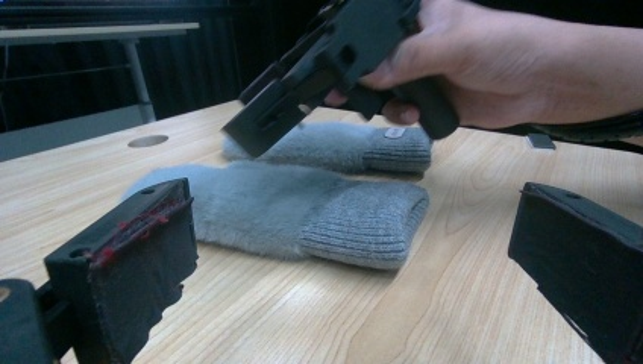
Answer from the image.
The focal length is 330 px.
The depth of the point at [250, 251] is 21.4 cm.
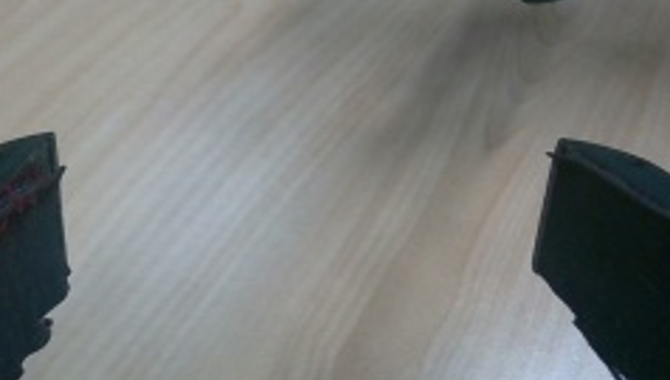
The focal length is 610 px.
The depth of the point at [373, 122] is 24.8 cm.
